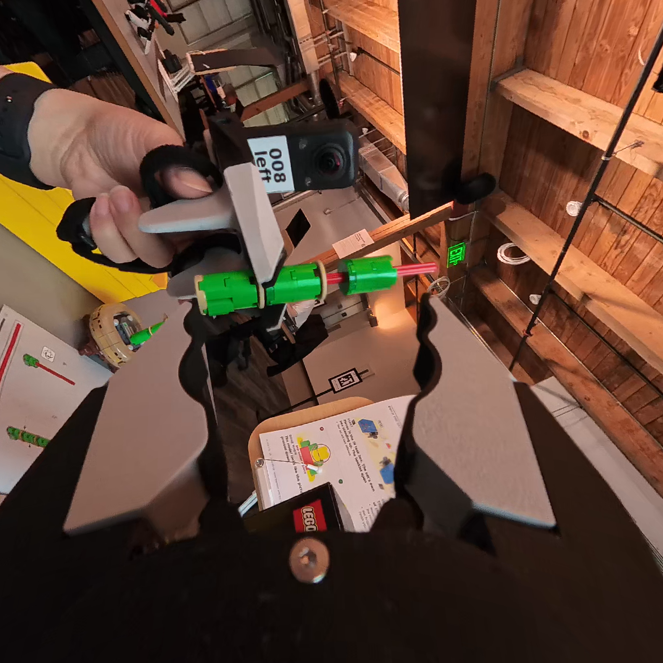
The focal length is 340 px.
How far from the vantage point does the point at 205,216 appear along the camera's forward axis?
14.1 centimetres

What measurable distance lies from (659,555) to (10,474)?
194.84 inches

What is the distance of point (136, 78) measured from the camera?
1.303 meters

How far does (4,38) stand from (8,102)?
2040mm

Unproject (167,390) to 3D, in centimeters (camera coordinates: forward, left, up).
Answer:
(8.4, 4.2, -1.5)

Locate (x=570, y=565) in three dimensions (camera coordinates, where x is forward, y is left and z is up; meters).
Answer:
(0.056, -0.037, -0.036)

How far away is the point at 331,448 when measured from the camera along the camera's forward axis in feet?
1.781

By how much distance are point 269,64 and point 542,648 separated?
232.3cm

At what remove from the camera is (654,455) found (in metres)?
3.440

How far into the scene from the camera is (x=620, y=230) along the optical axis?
2.824 metres

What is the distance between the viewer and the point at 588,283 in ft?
10.206

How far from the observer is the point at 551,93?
264.9cm

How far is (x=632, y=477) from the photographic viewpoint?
3.839m

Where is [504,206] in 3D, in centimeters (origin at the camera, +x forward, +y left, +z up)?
(379.6, -187.7, 139.1)

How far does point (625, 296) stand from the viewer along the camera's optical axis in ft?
9.713

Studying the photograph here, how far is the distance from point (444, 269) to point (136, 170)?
5050 mm
